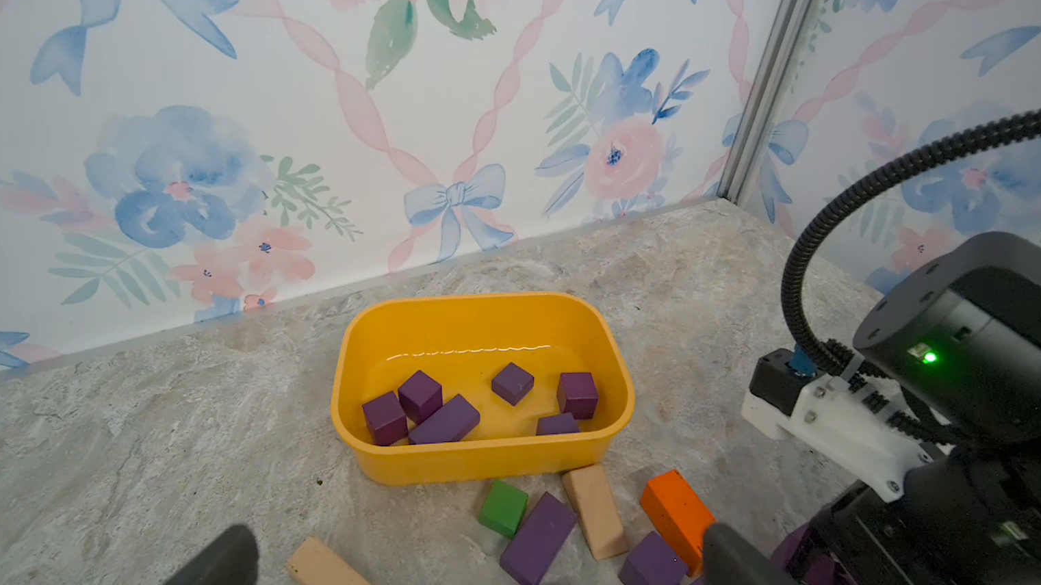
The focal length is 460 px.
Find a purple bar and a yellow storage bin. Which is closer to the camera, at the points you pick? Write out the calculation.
Purple bar: at (547, 525), depth ≈ 34.2 cm
Yellow storage bin: at (456, 336), depth ≈ 47.5 cm
Depths: 34.2 < 47.5
Answer: purple bar
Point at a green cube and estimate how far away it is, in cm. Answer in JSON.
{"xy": [506, 505], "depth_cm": 35.2}
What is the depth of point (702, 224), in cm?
69.7
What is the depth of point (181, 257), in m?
0.499
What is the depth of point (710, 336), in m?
0.517
